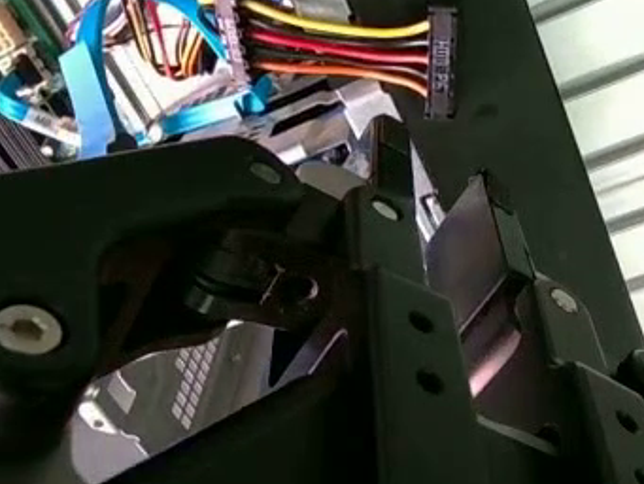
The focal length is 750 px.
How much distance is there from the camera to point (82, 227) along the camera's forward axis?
8.6 centimetres

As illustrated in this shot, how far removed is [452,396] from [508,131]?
0.349ft

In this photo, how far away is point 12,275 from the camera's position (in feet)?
0.249

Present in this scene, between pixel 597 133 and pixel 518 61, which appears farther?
pixel 597 133

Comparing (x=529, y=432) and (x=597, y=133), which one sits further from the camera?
(x=597, y=133)

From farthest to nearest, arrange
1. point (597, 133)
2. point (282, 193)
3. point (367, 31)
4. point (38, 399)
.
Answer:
point (597, 133) → point (367, 31) → point (282, 193) → point (38, 399)

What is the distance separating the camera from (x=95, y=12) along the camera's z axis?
0.176 m

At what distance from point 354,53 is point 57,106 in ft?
0.742

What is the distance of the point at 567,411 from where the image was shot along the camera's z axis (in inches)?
3.69

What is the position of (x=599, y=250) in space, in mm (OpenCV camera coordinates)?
(72, 2, 190)

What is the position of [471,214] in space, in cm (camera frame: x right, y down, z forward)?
(3.0, -0.5, 14.7)

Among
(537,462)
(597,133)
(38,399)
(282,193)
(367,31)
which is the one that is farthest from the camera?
(597,133)

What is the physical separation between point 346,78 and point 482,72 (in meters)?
0.032

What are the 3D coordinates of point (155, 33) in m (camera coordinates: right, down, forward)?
(-0.061, -0.077, 0.279)

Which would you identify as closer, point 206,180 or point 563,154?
point 206,180

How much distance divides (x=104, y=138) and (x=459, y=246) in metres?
0.076

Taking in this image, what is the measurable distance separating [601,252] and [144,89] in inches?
9.44

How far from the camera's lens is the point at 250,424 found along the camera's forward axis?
0.078 metres

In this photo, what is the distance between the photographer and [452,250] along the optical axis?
0.146m

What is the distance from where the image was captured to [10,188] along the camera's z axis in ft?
0.283

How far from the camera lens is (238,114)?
26.8 cm

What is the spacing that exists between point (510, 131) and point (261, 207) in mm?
89

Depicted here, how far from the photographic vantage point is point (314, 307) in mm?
116
